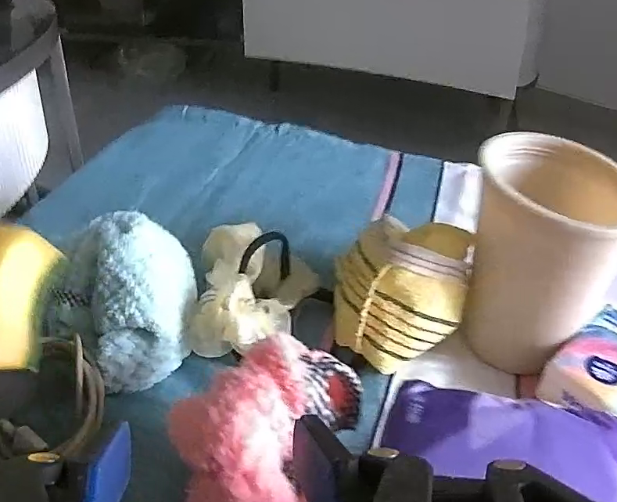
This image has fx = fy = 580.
Question: Tell me the distance between the spot at (389, 66) and the spot at (578, 395). I need it in cm. Roughly is fine. Leave out the unit.
Answer: 99

Question: For the log: distance between the spot at (0, 88) and the spot at (487, 227) (cm)? Roughly is fine. Leave out the unit.
Answer: 47

Question: Roughly how far is the spot at (284, 352) from the spot at (264, 108) in the actual scene (cm)? Roughly is fine. Leave out the unit.
Answer: 127

